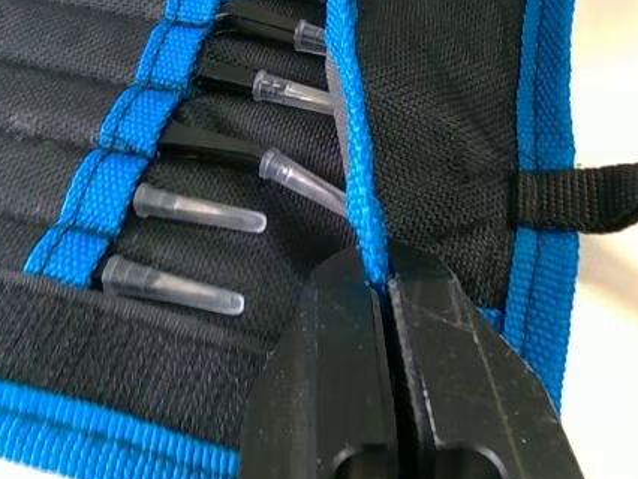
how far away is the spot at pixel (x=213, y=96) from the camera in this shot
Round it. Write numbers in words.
thirteen centimetres
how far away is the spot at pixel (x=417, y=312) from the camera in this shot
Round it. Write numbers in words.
seven centimetres
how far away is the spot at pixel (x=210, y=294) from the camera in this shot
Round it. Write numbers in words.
eleven centimetres
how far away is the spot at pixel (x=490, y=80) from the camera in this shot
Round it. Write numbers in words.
thirteen centimetres
